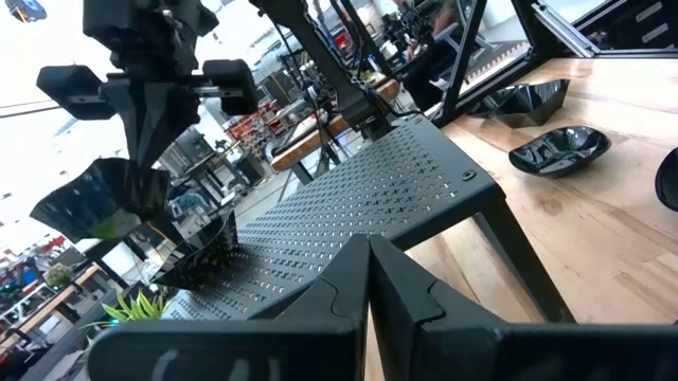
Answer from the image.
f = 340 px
the small black plate located at (568, 147) side relative to gripper (left/right) - right
gripper advance to level with the small black plate located at (568, 147) - 27.2 centimetres
